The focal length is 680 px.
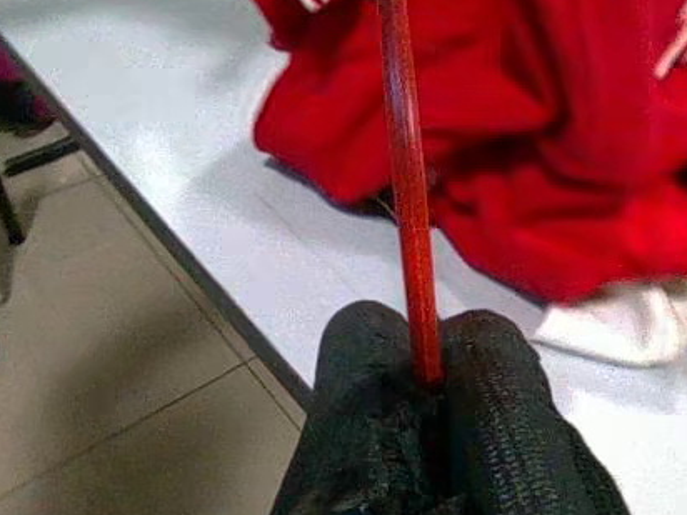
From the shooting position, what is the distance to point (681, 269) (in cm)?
22.4

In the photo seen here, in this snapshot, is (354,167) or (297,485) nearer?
(297,485)

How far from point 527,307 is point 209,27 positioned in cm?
25.2

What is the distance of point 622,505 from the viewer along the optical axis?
6.0 cm

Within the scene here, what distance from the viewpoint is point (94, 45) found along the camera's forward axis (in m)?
0.376

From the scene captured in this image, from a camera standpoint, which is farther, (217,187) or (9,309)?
(9,309)

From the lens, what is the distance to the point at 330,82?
0.253 metres

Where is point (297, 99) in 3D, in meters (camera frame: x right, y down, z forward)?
(-0.017, -0.061, 0.266)

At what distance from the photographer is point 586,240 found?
0.741 ft

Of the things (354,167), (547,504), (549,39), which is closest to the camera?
(547,504)

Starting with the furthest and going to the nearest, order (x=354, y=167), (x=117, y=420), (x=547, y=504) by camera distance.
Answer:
(x=117, y=420), (x=354, y=167), (x=547, y=504)

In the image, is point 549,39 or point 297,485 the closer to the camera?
point 297,485

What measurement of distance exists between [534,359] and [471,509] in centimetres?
2.6

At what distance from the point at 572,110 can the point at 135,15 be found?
29.0 cm

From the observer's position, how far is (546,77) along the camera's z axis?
199mm

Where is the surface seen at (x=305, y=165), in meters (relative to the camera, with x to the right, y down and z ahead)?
(-0.014, -0.037, 0.276)

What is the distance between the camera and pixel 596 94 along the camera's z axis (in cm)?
19.1

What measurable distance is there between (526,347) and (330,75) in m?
0.192

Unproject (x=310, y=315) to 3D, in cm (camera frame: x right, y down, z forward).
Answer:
(-1.2, 2.2, 25.5)

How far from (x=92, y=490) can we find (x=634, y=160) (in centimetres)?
86.1

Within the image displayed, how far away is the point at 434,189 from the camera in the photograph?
0.860 feet

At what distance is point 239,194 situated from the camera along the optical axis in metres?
0.301
